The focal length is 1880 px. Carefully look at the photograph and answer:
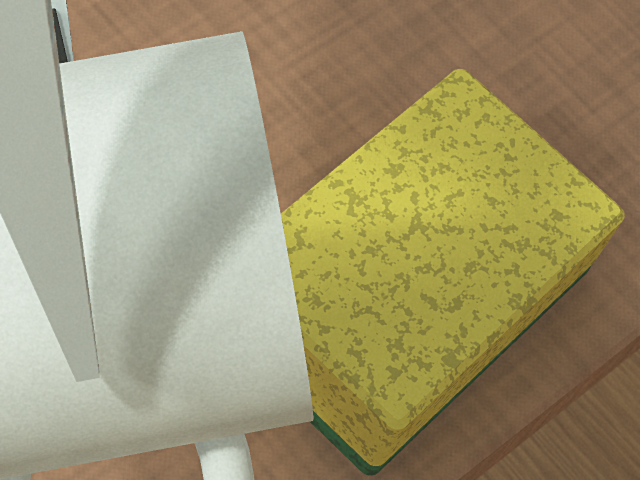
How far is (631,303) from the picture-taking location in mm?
564

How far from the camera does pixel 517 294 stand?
51.6 cm

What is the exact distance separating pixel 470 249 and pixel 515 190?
0.082 ft

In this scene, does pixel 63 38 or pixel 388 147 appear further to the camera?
pixel 388 147

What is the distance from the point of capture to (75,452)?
1.162ft

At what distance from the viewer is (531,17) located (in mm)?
610

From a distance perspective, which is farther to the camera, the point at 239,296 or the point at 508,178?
the point at 508,178

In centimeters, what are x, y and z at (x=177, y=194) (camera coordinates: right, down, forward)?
(-2.5, -0.8, 33.4)

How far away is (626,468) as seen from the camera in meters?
1.321

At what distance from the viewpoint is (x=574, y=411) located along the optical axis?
4.379ft

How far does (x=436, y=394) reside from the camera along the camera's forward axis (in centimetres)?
49.8

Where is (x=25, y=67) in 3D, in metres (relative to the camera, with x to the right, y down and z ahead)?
(-0.042, -0.025, 0.271)

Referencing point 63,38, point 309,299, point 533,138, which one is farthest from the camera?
point 533,138

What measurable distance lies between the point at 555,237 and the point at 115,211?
22.0 centimetres

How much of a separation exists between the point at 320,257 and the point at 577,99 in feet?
0.424

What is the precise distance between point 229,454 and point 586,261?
0.656 feet

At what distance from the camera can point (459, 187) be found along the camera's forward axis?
0.530 meters

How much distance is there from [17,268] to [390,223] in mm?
202

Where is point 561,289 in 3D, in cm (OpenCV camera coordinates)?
(7.0, 1.4, 54.4)

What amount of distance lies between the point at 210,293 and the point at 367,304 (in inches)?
6.86

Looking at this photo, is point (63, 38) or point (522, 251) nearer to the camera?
point (63, 38)

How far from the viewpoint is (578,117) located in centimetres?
59.4

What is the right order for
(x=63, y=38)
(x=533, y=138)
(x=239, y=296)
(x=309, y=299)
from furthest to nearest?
1. (x=533, y=138)
2. (x=309, y=299)
3. (x=63, y=38)
4. (x=239, y=296)
